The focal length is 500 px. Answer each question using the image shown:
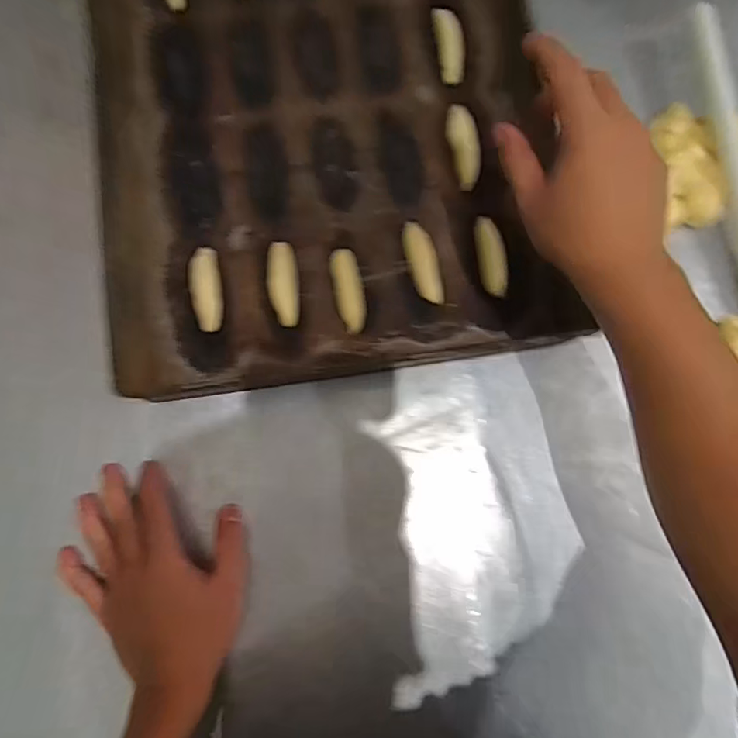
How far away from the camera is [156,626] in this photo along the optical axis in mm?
338

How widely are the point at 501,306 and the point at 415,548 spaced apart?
216mm

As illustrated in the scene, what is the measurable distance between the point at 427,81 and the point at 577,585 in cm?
45.9

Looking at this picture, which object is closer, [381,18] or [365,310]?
[365,310]

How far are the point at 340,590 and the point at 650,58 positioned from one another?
55.8 cm

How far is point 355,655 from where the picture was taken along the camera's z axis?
15.09 inches

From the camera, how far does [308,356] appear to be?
0.414 m

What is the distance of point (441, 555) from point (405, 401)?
0.414 ft

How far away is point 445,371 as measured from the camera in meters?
0.424

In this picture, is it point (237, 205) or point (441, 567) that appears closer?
point (441, 567)

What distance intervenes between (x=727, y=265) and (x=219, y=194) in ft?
1.489

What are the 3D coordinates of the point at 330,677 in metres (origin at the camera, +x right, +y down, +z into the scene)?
(-0.029, 0.234, 0.378)

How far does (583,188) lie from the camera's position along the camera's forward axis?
273mm

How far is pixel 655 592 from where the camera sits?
1.280ft

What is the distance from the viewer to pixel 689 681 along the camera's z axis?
37.5 cm

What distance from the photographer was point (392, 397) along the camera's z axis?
0.420 meters

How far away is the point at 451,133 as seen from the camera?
0.445 meters

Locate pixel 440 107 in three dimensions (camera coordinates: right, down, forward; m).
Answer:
(0.066, -0.240, 0.457)

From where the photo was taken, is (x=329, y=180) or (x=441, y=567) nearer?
(x=441, y=567)

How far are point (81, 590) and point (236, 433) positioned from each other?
15.4 cm

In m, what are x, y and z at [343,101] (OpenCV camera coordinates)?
(-0.023, -0.247, 0.461)
